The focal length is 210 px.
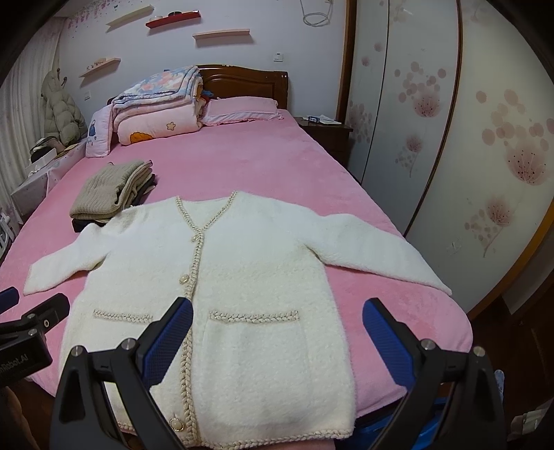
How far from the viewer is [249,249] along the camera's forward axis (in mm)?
441

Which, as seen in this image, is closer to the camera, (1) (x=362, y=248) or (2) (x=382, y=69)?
(1) (x=362, y=248)

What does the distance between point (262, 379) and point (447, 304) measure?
0.42 metres

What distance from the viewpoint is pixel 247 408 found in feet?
0.71

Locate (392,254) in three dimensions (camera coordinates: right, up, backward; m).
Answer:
(0.268, -0.039, -0.449)

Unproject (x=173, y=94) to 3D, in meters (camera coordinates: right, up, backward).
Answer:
(-0.685, 0.938, -1.014)

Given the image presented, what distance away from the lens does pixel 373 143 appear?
4.906ft

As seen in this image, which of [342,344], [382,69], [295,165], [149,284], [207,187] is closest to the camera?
[342,344]

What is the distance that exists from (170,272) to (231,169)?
1.684ft

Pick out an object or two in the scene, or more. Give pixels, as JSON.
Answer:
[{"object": "wardrobe", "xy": [467, 138]}]

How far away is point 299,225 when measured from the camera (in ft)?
1.63

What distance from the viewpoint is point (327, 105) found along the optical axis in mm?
1843

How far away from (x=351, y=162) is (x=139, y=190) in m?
1.88

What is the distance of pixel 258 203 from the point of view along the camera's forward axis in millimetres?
580

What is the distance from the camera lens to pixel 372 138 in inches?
59.10

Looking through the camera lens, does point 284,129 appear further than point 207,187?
Yes

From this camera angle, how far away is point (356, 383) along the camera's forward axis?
249 mm

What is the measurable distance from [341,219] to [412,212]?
0.98 metres
